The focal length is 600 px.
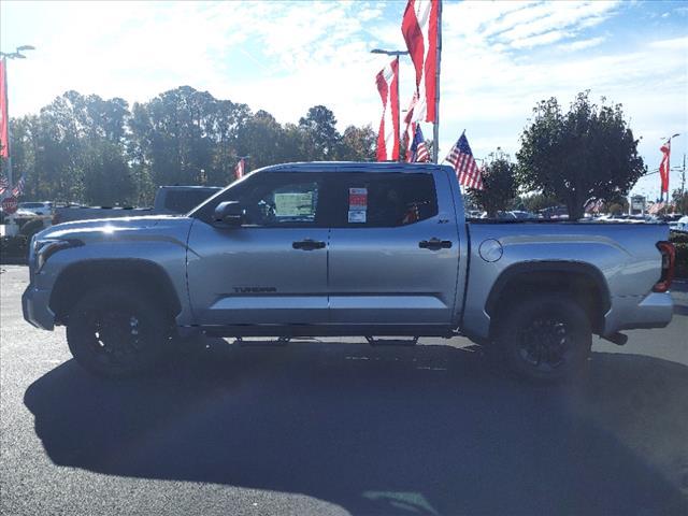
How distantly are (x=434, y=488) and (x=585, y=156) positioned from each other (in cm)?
2295

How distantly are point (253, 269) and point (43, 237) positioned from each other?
6.84 feet

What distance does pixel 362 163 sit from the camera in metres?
5.78

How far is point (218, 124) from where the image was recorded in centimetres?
7456

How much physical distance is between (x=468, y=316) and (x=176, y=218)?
287 cm

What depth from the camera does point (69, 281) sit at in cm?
569

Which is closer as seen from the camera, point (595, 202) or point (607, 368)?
point (607, 368)

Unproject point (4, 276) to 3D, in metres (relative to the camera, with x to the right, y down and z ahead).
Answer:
(-8.82, 0.49, 15.68)

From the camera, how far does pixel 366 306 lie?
5.50 m

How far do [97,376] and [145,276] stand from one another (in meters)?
1.10

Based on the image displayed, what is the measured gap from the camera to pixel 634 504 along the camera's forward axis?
3432 millimetres

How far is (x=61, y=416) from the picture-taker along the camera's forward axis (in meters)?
4.89

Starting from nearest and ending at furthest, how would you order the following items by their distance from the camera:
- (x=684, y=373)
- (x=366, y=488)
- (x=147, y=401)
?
(x=366, y=488) < (x=147, y=401) < (x=684, y=373)

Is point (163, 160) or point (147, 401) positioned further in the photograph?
point (163, 160)

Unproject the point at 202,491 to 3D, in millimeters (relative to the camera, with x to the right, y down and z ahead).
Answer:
(-843, 1395, 3596)

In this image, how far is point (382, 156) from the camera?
22719mm

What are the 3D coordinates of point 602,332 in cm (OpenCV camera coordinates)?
(243, 70, 567)

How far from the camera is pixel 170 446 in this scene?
14.0 feet

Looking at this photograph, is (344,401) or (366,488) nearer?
(366,488)

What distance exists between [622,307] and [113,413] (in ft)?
15.0

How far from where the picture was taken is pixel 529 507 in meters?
3.39

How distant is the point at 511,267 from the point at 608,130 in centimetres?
2154

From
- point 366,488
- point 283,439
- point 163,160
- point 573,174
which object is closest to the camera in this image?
point 366,488
